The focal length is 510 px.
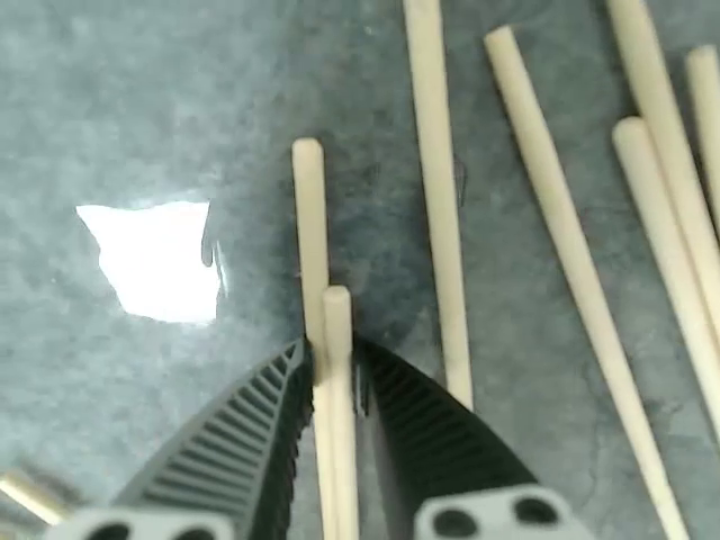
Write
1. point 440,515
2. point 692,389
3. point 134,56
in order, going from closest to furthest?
point 440,515 → point 134,56 → point 692,389

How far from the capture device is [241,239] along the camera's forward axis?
0.12m

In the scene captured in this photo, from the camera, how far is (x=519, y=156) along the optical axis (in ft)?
0.37

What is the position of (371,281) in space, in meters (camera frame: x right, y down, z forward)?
(0.006, 0.004, 0.130)

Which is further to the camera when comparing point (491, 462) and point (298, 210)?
point (298, 210)

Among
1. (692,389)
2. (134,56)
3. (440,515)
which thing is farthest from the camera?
(692,389)

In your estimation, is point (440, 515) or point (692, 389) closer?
point (440, 515)

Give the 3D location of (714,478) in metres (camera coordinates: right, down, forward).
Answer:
(0.113, 0.066, 0.157)

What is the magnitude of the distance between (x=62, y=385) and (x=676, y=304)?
0.17 metres

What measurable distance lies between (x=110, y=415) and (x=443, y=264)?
0.11 m

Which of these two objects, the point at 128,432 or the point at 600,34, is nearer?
the point at 600,34

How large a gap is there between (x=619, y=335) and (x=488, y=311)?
3.5 centimetres

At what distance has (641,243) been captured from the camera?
0.399ft

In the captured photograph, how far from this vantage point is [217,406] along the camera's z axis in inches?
3.96

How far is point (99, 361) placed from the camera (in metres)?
0.14

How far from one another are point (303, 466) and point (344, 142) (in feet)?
0.33

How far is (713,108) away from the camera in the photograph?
10.5 centimetres

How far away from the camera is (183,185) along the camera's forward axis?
0.380 feet

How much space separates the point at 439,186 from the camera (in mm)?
115

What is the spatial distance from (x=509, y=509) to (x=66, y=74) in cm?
11.3

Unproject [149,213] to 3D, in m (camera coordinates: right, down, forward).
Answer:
(-0.047, -0.012, 0.120)

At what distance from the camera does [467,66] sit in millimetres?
105
